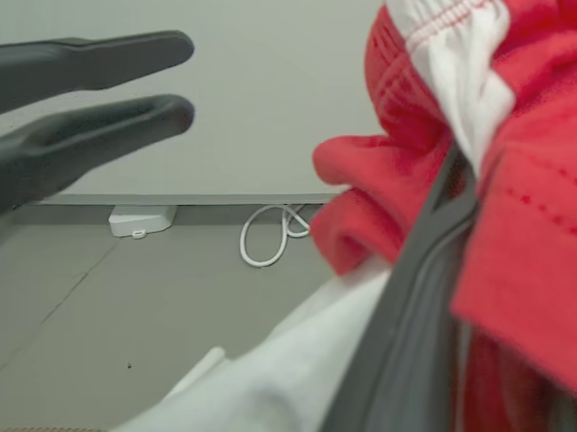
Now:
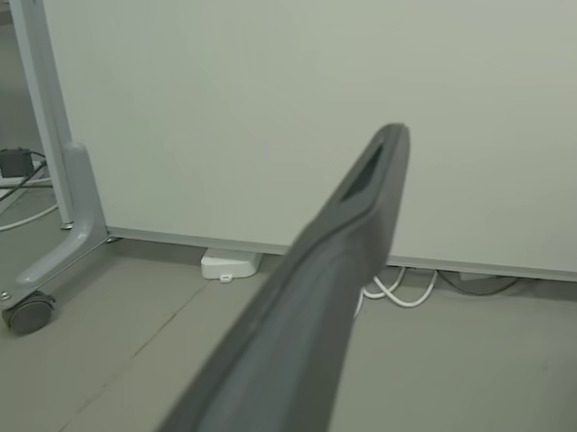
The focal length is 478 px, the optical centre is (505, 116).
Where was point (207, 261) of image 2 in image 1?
[116, 219]
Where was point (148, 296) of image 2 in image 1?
[54, 260]
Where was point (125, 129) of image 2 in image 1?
out of view
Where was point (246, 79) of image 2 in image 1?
[126, 20]
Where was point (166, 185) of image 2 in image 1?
hidden
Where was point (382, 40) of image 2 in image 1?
out of view
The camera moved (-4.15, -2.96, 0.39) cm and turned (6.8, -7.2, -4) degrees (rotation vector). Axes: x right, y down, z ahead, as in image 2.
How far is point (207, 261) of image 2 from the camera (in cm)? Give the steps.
Match in image 1: (116, 219)
Lens distortion: too large to triangulate
Depth: about 86.8 cm
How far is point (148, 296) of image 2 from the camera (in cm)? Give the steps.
Match in image 1: (54, 260)
Lens distortion: too large to triangulate
Depth: about 81.3 cm
